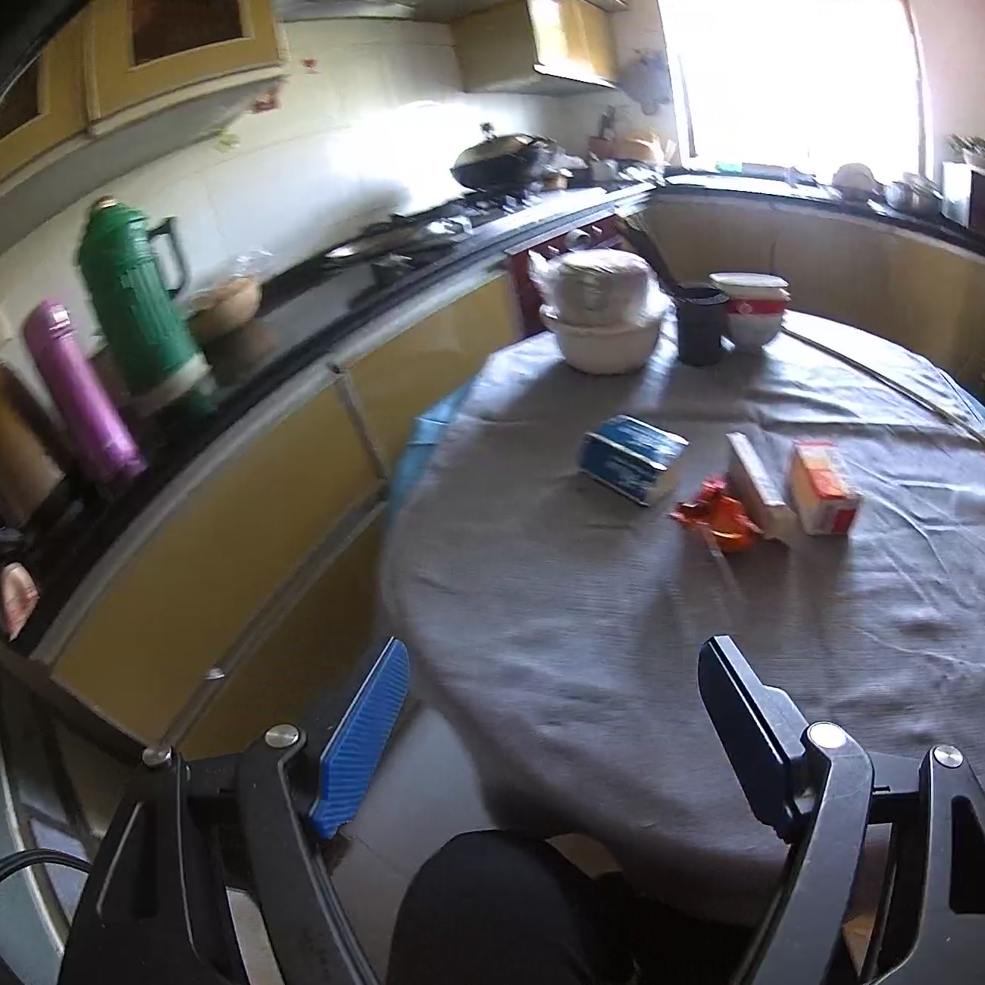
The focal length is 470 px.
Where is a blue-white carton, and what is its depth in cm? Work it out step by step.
Position in the image: (631, 459)
Opposite edges: (583, 440), (674, 476)
Size in pixels = √((674 − 583)² + (476 − 440)²) = 98 px
Real size ≈ 9.9 cm
Distance from the camera = focal length × real size / size in pixels = 470 × 9.9 / 98 = 47.5 cm
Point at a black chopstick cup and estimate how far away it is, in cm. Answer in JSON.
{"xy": [701, 323], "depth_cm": 58.2}
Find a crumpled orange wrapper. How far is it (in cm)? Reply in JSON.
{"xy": [718, 520], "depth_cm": 36.9}
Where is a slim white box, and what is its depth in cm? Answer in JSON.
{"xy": [760, 486], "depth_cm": 37.3}
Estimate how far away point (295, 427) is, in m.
0.523
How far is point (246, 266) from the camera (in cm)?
63.1
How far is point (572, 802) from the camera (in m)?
0.264
